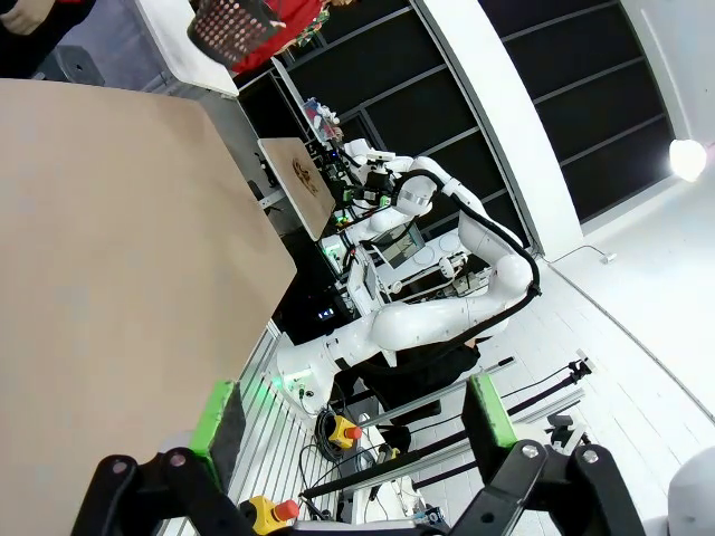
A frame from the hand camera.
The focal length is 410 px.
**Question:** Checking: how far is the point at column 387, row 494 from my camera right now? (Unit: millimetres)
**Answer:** Around 1234 mm.

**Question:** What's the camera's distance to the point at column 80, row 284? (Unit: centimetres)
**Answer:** The point at column 80, row 284 sits about 41.5 cm away.

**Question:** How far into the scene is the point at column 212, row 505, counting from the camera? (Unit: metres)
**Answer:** Roughly 0.084 m.

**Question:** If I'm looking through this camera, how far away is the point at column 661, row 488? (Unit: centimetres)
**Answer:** I'd estimate 138.6 cm.

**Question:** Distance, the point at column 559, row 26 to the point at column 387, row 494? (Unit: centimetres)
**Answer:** My estimate is 496.7 cm.

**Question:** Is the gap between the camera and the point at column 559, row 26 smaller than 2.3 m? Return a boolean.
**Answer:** False

